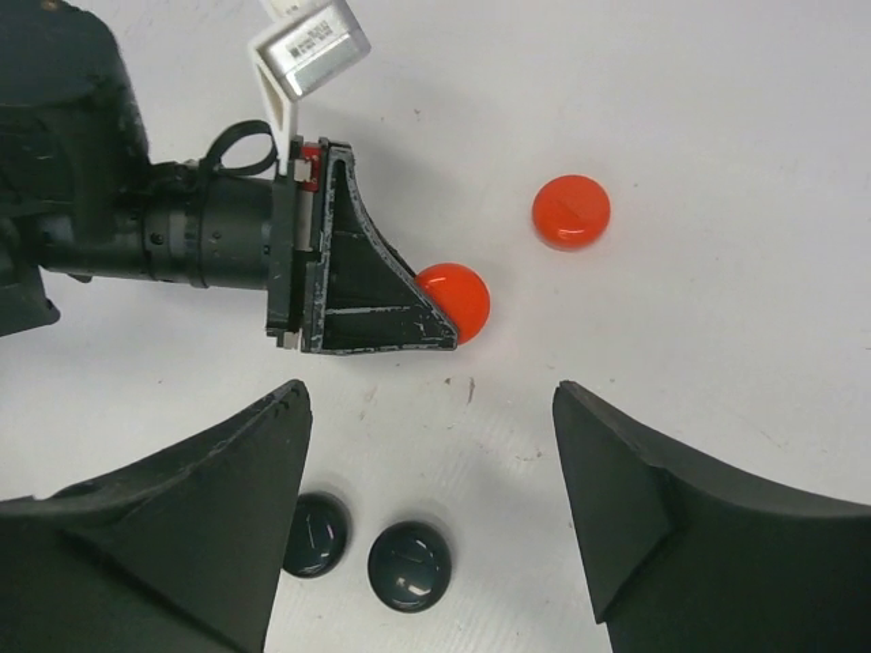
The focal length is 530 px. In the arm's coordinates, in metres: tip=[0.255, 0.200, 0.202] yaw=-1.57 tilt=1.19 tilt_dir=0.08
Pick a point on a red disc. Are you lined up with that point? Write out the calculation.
Red disc: at (457, 291)
Going straight down, the gripper lands at: (499, 446)
Offset right in the image ≈ -0.014 m
Offset up in the image ≈ 0.080 m
Image right, in the arm's axes = (cos(yaw), sin(yaw)) = (cos(-1.57), sin(-1.57)) = (0.001, -1.000)
Image up, in the arm's axes = (-sin(yaw), cos(yaw)) = (1.000, 0.001)
Move = offset right × image right + offset up × image up = -0.014 × (0.001, -1.000) + 0.080 × (1.000, 0.001) = (0.080, 0.014) m
New position = tip + move = (0.255, 0.200) + (0.080, 0.014) = (0.335, 0.214) m
Length of the move = √(0.080² + 0.014²) = 0.081 m
Lined up (within 0.02 m)? 0.081 ≥ 0.02, so no
